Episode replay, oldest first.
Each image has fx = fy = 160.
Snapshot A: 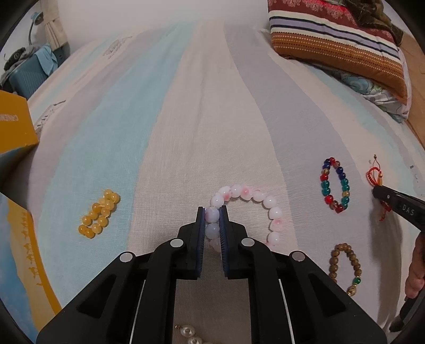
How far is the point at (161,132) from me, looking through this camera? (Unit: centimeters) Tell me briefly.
About 19.5 centimeters from the camera.
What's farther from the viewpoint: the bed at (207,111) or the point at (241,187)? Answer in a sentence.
The more distant is the bed at (207,111).
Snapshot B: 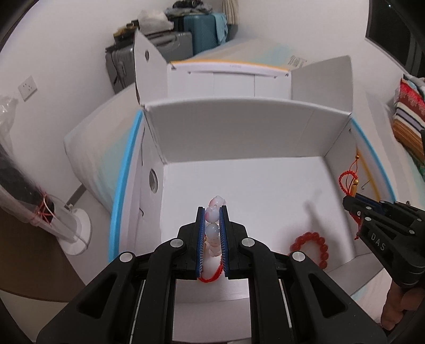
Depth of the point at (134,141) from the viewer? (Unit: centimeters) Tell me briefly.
Close to 15.1 centimeters.
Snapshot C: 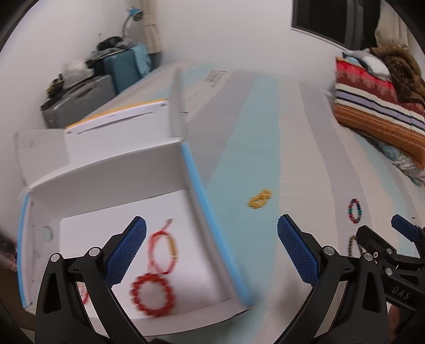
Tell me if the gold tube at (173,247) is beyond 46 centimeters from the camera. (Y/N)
N
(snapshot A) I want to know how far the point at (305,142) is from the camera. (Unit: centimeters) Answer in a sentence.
The camera is 19.6 centimeters from the point at (305,142).
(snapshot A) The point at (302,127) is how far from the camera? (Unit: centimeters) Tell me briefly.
Looks like 21.6 centimeters.
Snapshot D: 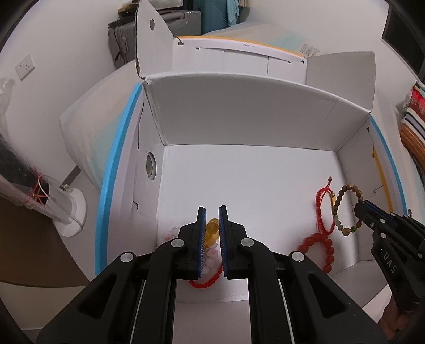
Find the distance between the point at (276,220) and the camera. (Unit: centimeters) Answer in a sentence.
I'd estimate 19.9 centimeters.
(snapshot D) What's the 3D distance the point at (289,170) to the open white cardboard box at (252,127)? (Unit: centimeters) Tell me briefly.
About 9.1 centimeters.
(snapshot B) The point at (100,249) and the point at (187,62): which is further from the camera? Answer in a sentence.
It would be the point at (100,249).
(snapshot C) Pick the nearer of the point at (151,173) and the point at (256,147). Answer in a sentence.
I'd say the point at (151,173).
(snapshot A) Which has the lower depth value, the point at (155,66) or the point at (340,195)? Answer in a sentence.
The point at (340,195) is the nearer one.
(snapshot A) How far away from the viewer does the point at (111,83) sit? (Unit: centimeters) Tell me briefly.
30.1 centimeters from the camera.
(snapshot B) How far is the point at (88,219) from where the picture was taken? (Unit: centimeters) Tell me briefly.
Approximately 71.3 centimeters.
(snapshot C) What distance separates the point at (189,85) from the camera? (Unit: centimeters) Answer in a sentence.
It's roughly 78.7 centimeters from the lens.
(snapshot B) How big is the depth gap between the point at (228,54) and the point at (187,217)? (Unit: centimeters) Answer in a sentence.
That's about 46.9 centimeters.
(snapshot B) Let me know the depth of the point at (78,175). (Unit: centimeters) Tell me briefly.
33.1 centimeters from the camera.
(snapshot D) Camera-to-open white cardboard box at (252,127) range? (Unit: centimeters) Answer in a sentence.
That's 21.1 centimeters.
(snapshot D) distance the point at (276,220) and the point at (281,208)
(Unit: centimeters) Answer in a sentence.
It comes to 1.8 centimeters.
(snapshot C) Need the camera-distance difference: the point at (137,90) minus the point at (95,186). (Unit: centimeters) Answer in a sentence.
The gap is 50.7 centimeters.
